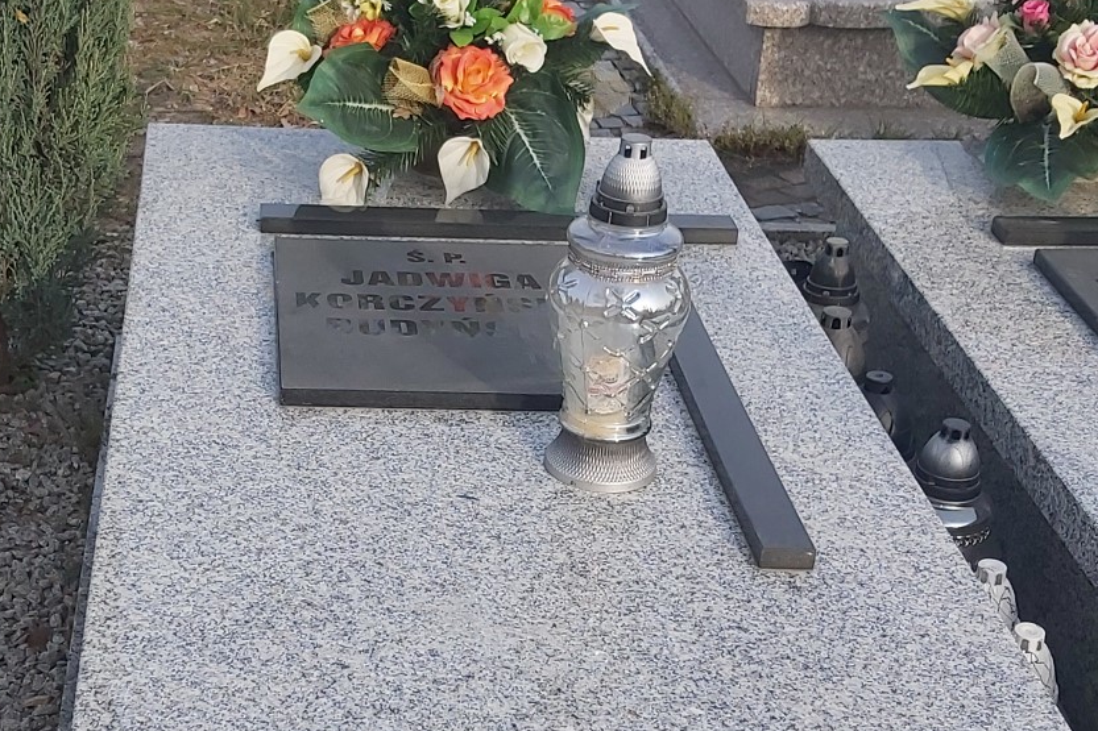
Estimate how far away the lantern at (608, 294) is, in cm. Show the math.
Edges: (627, 140), (613, 493)
Actual size ≈ 37.9 cm
Size in pixels = √((627 − 613)² + (493 − 140)²) = 353 px
Focal length ≈ 1990 px
Distance = focal length × actual size ÷ size in pixels = 1990 × 37.9 ÷ 353 = 213.7 cm
